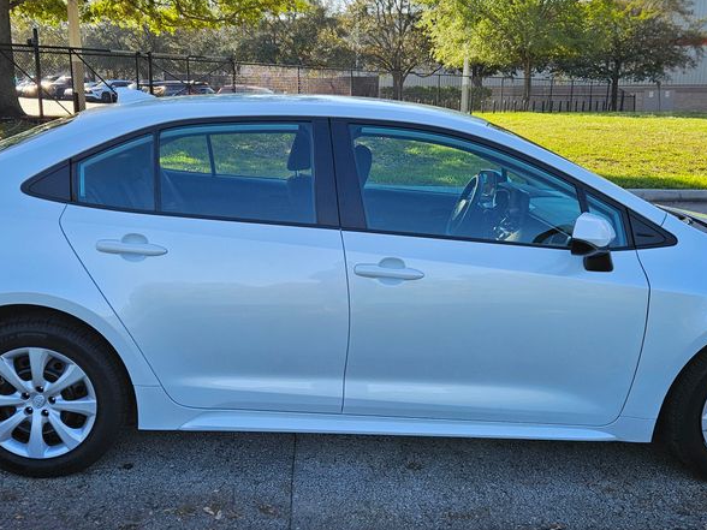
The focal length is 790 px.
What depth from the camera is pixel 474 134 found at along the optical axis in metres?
3.59

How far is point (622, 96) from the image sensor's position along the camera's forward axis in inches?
2035

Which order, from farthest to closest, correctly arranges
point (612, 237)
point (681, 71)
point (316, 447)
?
1. point (681, 71)
2. point (316, 447)
3. point (612, 237)

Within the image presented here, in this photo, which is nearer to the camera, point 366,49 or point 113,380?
point 113,380

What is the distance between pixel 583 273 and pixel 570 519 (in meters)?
1.06

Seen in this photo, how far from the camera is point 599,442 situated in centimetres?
395

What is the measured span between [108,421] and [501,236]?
1.92 meters

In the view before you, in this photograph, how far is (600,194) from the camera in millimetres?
3521

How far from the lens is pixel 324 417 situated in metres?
3.53

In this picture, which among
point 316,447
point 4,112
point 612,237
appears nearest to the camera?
point 612,237

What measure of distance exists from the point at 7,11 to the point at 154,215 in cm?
1663

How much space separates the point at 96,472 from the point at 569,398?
7.17 feet

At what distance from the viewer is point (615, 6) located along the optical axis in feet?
122

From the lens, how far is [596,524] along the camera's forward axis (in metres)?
3.29

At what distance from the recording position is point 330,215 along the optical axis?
11.3 feet

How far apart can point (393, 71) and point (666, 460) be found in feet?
166

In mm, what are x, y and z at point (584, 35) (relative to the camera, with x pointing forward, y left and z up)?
(35957, -10384, 10262)

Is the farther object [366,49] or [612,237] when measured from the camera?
[366,49]

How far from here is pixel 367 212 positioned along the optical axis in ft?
11.4

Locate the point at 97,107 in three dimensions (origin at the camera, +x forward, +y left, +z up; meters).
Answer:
(4.07, 1.30, 0.80)

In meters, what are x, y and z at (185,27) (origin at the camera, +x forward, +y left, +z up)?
(21.57, 4.50, 6.37)

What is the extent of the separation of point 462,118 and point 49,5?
20509 millimetres

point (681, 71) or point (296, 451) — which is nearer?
point (296, 451)
